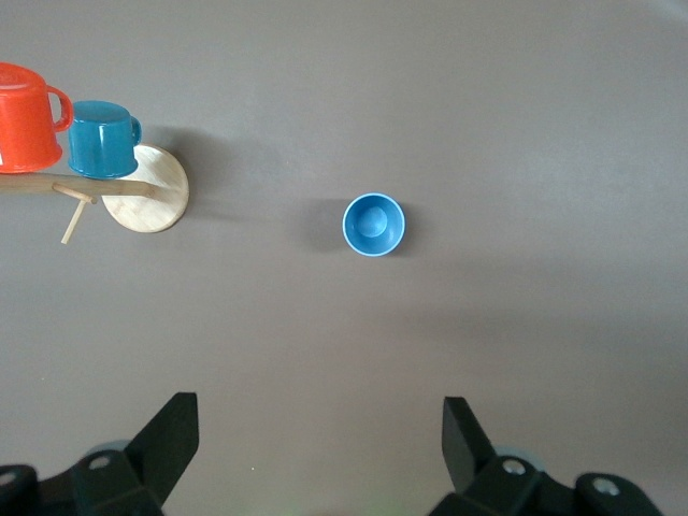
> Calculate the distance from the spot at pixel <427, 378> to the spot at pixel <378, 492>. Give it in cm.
Roughly 21.7 centimeters in a straight line.
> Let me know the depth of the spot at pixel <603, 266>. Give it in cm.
The camera is 62.6 centimeters from the spot at pixel <603, 266>.
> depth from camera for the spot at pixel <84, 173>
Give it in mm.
Its depth is about 479 millimeters.
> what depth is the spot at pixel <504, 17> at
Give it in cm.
About 57.6 centimeters from the camera.
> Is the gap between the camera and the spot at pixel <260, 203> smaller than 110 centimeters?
Yes
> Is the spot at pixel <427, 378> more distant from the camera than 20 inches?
Yes
